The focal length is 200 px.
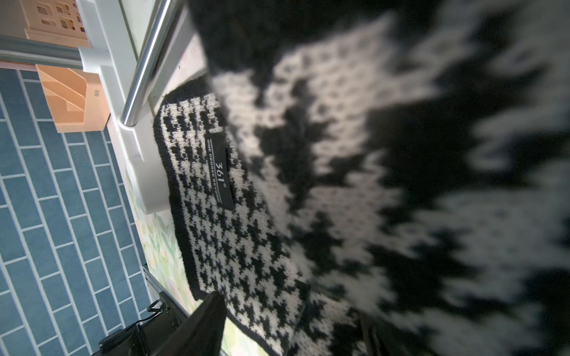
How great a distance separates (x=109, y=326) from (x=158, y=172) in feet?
2.232

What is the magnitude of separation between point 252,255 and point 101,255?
0.705 meters

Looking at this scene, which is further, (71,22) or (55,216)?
(55,216)

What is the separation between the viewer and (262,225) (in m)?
0.140

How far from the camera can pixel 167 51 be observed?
0.538 ft

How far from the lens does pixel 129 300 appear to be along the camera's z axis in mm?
649

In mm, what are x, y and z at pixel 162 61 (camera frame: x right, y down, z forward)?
(-106, -96, 170)

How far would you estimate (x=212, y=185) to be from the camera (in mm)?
166

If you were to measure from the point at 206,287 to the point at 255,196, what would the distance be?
0.152 meters

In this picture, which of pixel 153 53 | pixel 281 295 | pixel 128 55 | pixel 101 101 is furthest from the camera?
pixel 101 101

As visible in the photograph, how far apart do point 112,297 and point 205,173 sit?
0.732 metres

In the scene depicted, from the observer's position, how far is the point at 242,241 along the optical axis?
6.25 inches

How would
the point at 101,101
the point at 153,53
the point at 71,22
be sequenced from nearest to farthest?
the point at 153,53 → the point at 71,22 → the point at 101,101

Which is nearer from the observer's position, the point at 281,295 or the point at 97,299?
the point at 281,295

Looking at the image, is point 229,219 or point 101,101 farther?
point 101,101

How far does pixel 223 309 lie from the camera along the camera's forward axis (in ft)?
0.285

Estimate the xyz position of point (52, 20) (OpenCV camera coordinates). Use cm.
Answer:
(-35.0, -22.7, 29.9)

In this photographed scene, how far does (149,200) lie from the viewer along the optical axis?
0.246m

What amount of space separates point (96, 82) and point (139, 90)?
0.778 ft

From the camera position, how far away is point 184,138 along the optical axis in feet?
0.577

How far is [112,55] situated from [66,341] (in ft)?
2.437

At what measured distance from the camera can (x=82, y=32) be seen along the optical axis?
318mm

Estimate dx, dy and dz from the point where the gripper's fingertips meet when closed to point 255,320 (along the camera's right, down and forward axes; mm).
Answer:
(-29, 63, 83)

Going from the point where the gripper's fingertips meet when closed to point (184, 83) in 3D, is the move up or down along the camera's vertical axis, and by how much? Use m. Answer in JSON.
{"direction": "up", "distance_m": 0.132}

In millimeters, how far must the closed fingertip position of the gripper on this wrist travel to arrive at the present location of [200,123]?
131

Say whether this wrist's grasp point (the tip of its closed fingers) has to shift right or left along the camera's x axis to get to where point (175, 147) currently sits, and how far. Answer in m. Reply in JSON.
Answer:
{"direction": "left", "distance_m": 0.108}

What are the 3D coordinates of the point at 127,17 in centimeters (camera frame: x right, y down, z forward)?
(-21.1, -20.4, 26.4)
